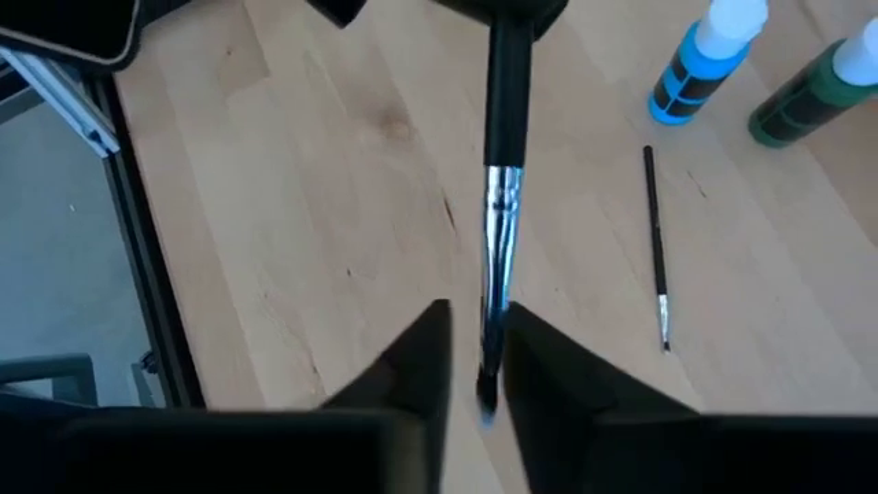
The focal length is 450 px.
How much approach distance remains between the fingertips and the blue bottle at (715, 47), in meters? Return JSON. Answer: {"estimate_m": 0.159}
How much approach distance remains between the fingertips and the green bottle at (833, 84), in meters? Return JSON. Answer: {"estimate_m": 0.153}
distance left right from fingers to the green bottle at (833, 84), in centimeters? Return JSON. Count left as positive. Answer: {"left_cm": -19.8}
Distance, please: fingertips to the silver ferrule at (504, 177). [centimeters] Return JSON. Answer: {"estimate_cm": 4.0}
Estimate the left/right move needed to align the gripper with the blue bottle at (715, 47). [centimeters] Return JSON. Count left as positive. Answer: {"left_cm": -13.6}
